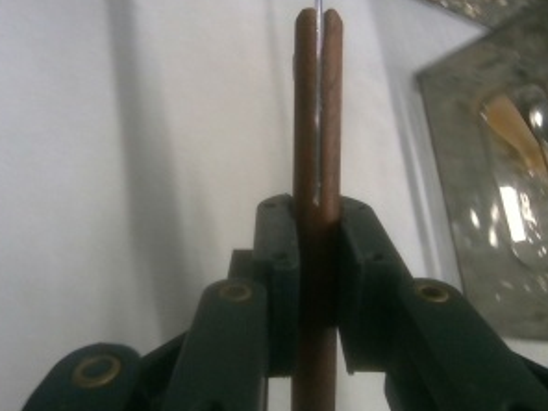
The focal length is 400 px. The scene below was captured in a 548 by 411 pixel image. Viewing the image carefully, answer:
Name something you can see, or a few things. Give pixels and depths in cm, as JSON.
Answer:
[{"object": "brown wooden handle", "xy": [319, 119], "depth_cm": 8.9}]

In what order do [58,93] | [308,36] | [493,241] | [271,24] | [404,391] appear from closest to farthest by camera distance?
[404,391], [308,36], [58,93], [271,24], [493,241]

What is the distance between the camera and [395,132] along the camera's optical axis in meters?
0.21

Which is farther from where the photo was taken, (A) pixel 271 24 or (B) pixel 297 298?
(A) pixel 271 24

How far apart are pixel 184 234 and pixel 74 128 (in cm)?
4.5

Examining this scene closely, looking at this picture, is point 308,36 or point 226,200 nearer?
point 308,36

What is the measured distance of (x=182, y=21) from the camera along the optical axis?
144mm

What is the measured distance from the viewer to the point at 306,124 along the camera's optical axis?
0.09 m

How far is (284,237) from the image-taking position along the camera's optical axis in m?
0.08

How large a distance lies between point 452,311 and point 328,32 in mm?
64

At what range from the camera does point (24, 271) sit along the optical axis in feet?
0.34

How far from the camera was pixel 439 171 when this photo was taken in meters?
0.21

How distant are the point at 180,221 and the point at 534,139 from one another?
157 millimetres

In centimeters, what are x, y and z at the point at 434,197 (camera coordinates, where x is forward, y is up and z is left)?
(21.5, 0.4, -8.6)

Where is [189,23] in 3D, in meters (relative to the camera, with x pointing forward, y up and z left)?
(0.146, 0.067, 0.031)

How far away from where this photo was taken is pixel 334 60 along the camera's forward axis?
0.09 metres

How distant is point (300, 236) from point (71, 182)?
0.07m

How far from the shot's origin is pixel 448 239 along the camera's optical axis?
21.4cm
